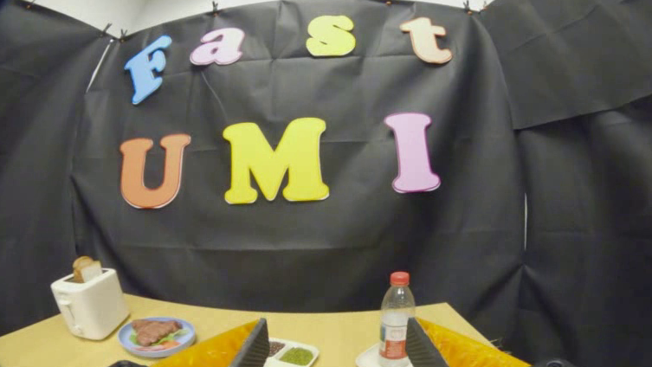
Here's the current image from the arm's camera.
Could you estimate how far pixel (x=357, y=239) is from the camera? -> 88.2 cm
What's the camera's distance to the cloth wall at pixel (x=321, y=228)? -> 88.7 cm
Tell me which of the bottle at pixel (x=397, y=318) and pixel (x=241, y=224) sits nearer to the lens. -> the bottle at pixel (x=397, y=318)
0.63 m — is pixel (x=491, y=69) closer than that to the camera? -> nope
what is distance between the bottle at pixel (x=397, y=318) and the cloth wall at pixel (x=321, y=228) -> 51.5 cm
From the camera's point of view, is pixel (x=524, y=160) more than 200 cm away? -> nope
